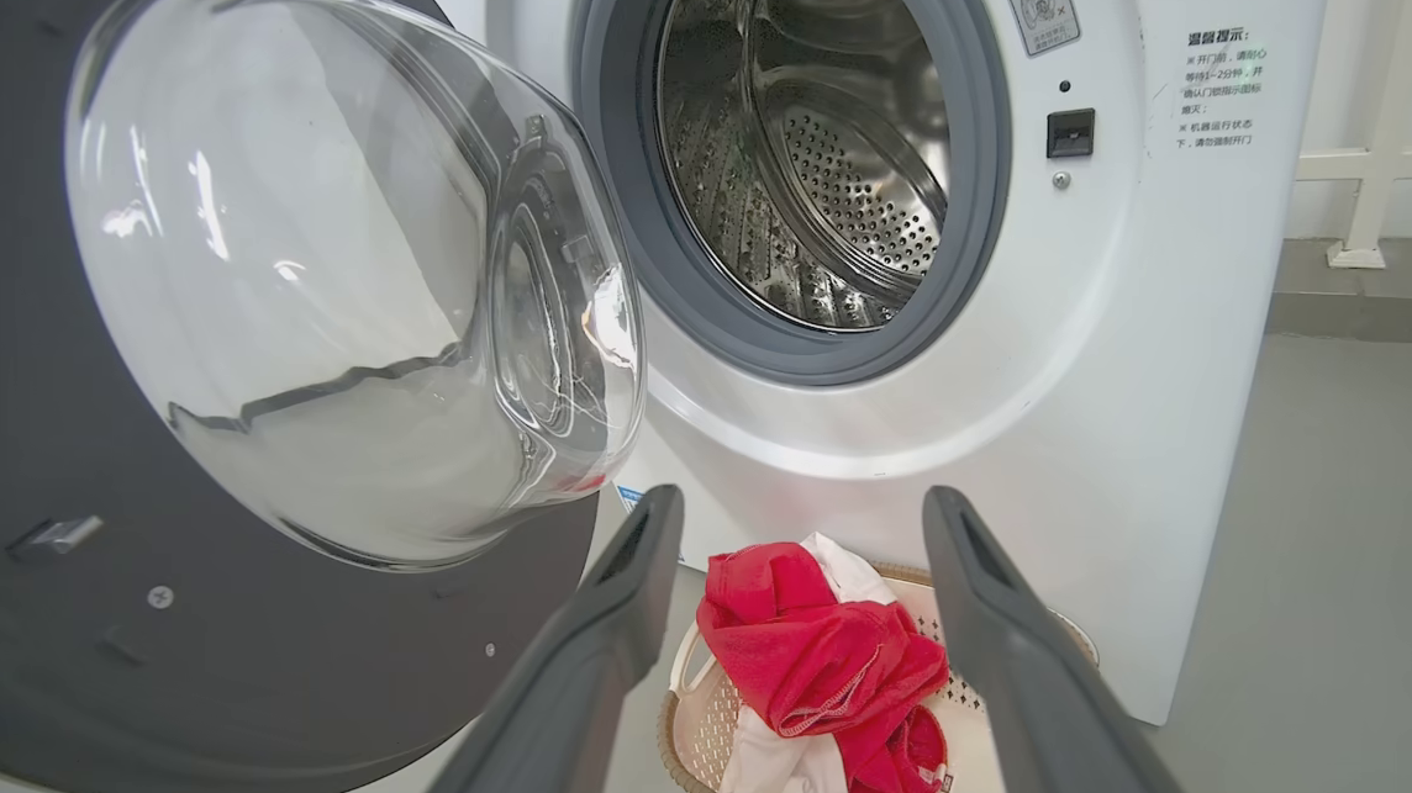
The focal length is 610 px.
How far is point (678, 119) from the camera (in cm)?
59.2
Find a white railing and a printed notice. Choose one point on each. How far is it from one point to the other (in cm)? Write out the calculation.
White railing: at (1390, 160), depth ≈ 80.3 cm
Printed notice: at (1220, 83), depth ≈ 24.2 cm
Gap across the image ≈ 70.1 cm
Depth gap = 80.3 − 24.2 = 56.1 cm
Total distance = √(gap across the image² + depth gap²) = √(70.1² + 56.1²) = 89.8 cm
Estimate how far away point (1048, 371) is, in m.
0.36
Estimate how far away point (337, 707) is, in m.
0.23
